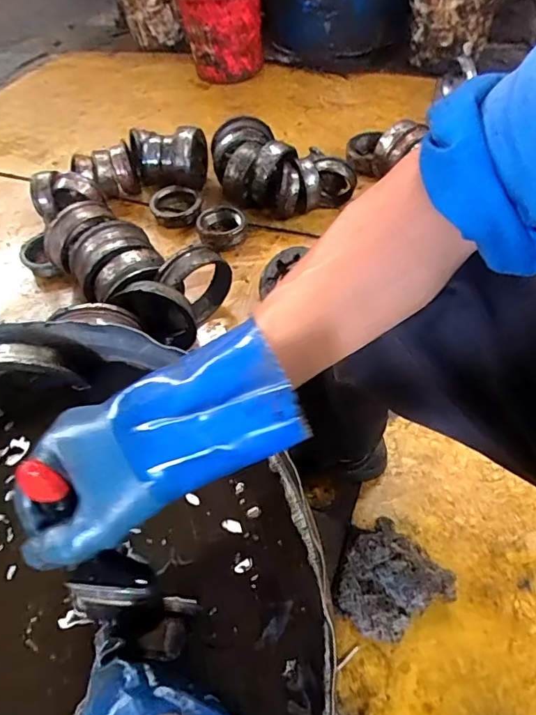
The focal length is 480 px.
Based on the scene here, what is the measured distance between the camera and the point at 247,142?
1.34 m

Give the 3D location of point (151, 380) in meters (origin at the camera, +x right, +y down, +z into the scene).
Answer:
(-0.077, 0.015, 0.322)

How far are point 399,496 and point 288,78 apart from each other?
1993 mm

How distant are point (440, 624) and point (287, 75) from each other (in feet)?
7.29

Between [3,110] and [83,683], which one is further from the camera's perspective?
[3,110]

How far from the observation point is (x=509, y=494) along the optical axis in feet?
2.63

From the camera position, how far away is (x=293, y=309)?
324 millimetres

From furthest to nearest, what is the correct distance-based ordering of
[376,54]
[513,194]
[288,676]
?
[376,54]
[288,676]
[513,194]

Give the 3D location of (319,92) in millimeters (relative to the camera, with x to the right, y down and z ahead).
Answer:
(214, -1101, 1964)

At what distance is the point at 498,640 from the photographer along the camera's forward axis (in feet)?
2.23

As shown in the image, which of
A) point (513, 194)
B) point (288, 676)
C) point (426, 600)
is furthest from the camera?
point (426, 600)

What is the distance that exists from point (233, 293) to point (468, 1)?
1.45 m

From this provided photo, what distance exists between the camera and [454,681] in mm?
656

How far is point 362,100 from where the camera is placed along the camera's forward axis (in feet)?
6.08

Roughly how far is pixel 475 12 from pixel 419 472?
174.5 cm

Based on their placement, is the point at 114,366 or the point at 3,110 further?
the point at 3,110

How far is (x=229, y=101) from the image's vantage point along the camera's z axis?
214.9cm

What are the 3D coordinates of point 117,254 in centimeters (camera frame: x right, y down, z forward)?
(-31.8, -21.8, 101.7)

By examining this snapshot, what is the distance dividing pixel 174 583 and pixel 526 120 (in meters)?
0.42

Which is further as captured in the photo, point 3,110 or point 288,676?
point 3,110

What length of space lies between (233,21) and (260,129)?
0.95 metres

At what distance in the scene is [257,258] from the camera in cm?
126.5

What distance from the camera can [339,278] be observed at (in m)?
0.33
